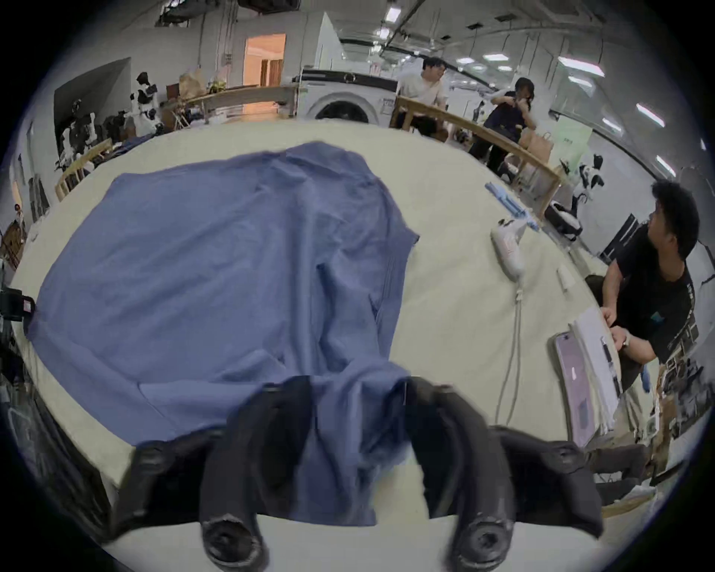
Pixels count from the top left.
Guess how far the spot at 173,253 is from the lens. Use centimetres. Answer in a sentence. The camera is separated from the spot at 173,253 by 16.8 centimetres.
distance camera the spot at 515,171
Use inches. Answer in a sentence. The spot at 515,171 appears at a camera distance of 108.2 inches.
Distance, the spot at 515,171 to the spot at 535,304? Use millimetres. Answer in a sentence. Taking depth into account, the spot at 515,171 and the spot at 535,304 are 4201 millimetres apart.
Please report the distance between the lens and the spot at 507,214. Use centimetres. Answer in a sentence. The range from the camera to the spot at 507,214 is 41.3 centimetres.
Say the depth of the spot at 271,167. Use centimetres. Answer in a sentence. The distance from the camera to the spot at 271,167 is 26.4 centimetres.
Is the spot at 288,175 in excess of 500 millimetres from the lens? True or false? false
